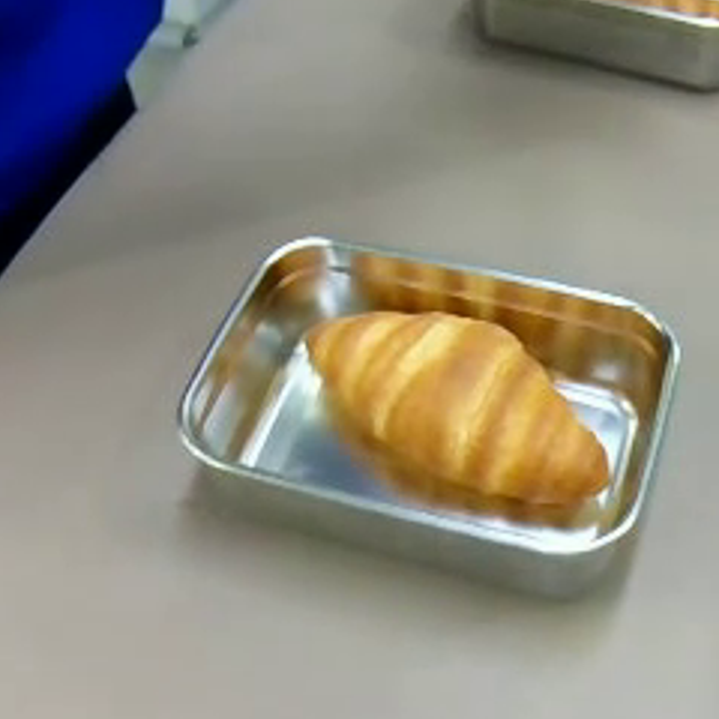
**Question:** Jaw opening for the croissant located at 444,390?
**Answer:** ~2.7in

